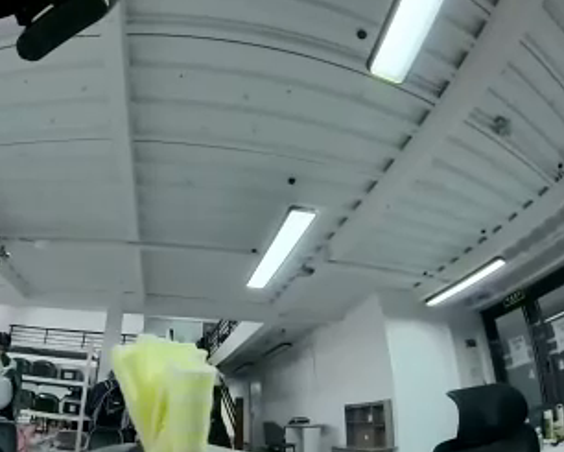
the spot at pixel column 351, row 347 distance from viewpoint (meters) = 4.15
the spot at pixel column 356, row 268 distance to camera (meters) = 3.52
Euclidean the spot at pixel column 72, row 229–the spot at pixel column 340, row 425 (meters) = 4.52
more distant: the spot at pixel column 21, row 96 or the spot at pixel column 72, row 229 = spot at pixel column 72, row 229
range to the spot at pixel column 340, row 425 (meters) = 3.71
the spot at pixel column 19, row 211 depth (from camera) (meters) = 1.87
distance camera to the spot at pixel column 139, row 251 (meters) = 2.44
